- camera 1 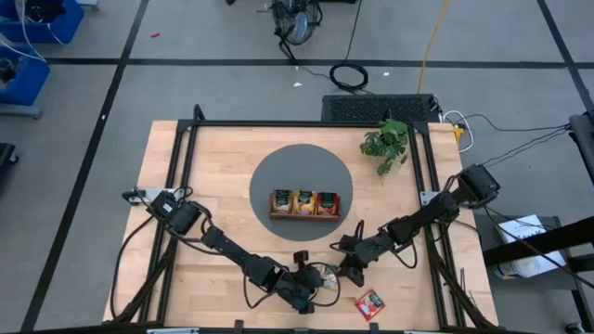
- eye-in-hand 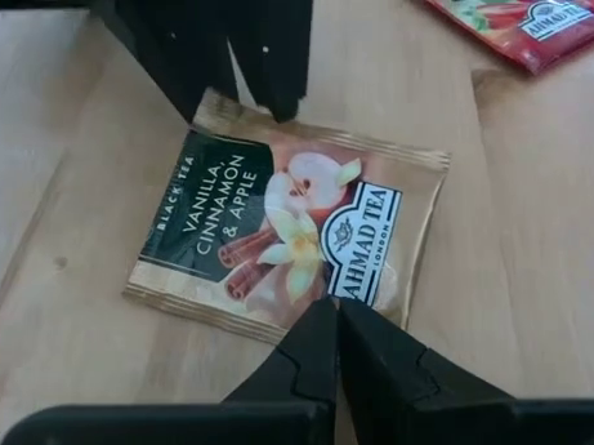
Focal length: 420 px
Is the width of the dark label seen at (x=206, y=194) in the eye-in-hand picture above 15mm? Yes.
